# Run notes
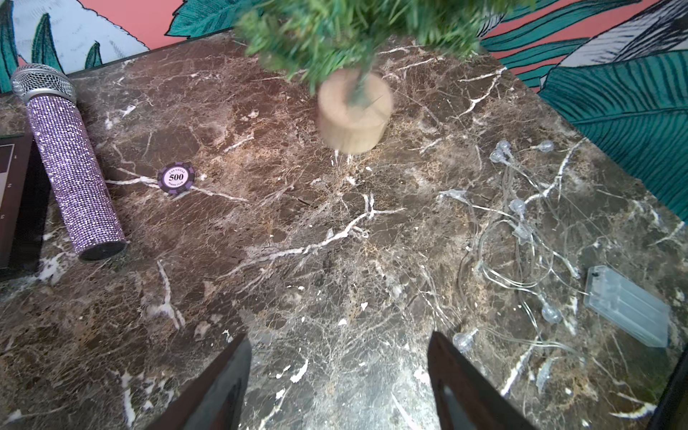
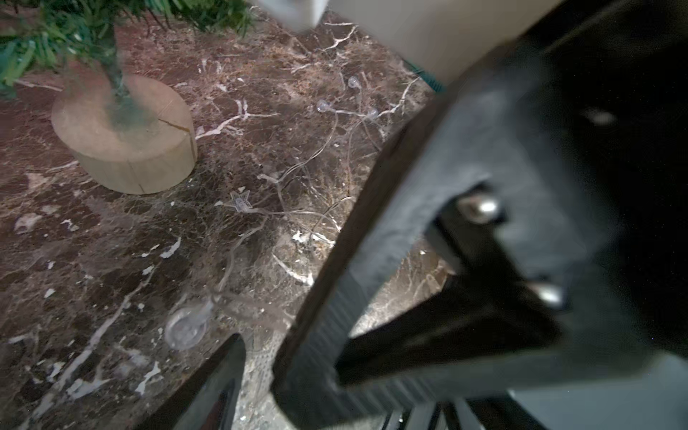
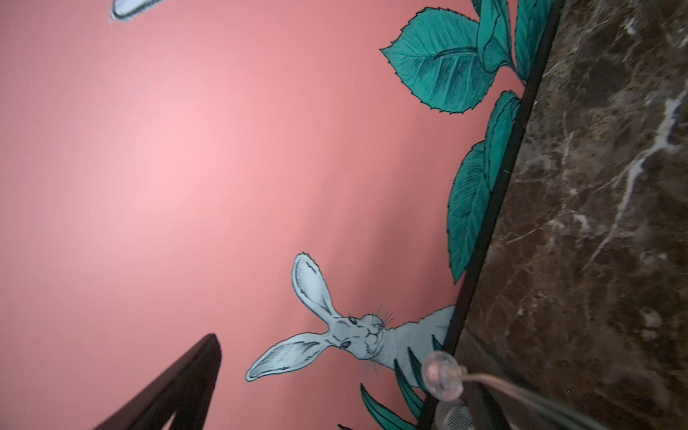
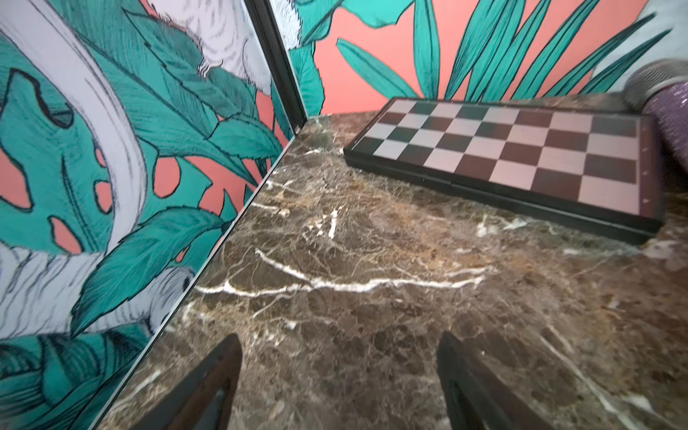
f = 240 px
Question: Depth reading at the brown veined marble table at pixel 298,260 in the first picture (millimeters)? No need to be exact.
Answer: 270 mm

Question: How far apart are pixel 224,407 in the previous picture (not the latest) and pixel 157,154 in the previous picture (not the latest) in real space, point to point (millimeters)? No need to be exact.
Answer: 298 mm

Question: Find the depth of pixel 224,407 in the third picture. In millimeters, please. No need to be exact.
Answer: 303 mm

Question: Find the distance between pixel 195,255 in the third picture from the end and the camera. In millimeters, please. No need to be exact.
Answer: 226 mm

